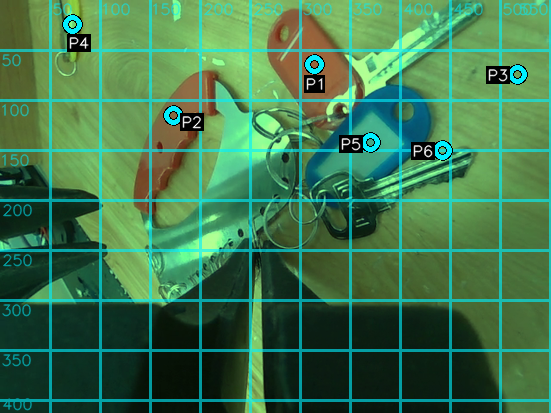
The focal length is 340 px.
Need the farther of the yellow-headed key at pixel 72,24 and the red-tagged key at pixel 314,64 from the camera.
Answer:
yellow-headed key
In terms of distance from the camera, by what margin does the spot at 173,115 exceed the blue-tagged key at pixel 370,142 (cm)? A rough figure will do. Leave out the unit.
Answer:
7
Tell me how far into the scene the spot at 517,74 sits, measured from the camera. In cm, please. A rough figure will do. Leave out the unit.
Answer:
8
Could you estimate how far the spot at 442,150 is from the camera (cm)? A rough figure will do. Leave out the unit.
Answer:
10
